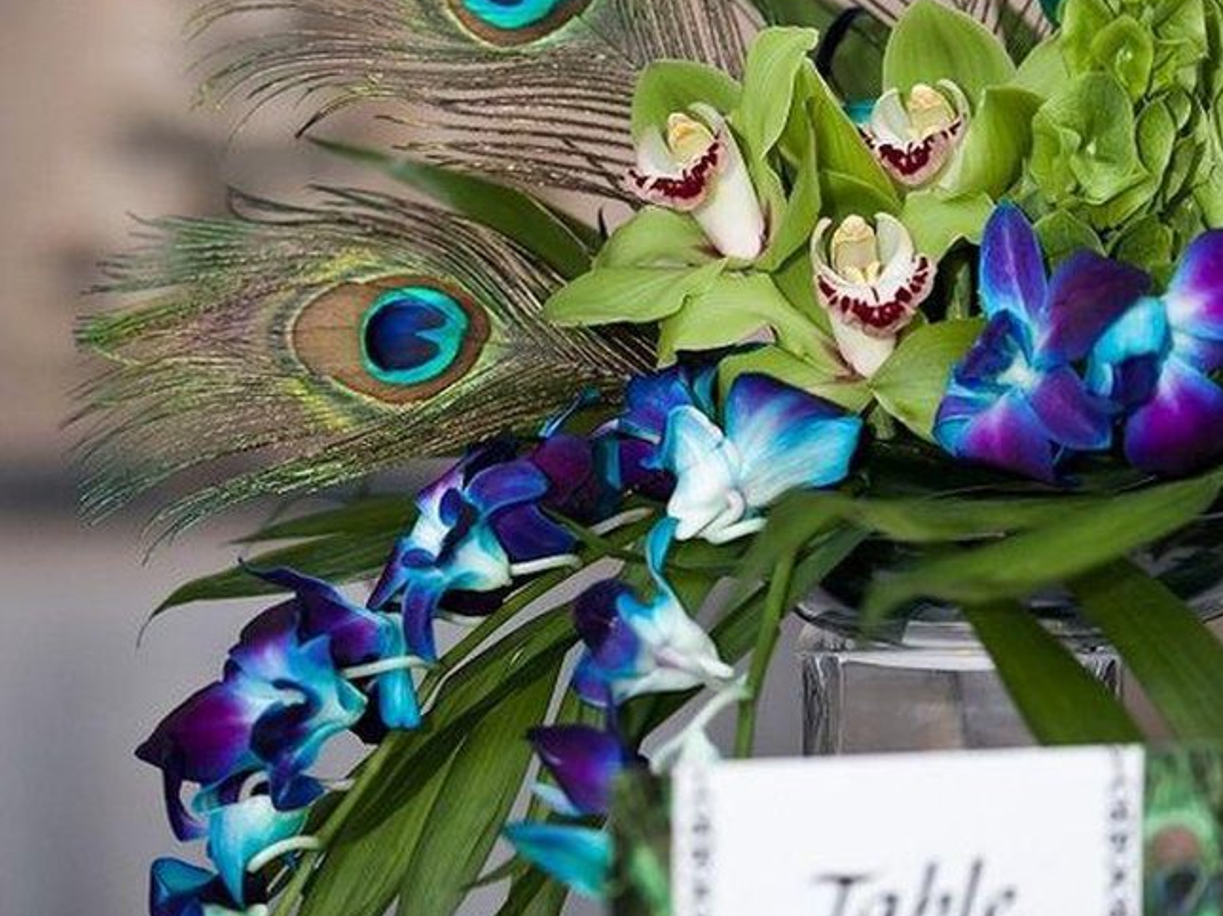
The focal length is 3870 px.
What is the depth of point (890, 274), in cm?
110.0
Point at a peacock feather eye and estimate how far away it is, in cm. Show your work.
Position in the image: (391, 336)
Edge pixels: (291, 336), (486, 336)
Size in pixels = 486 - 291 = 195 px
Actual size ≈ 6.3 cm
Distance from the camera = focal length · actual size / size in pixels = 3870 · 6.3 / 195 = 125.0 cm
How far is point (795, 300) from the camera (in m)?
1.149
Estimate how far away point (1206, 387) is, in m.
1.029
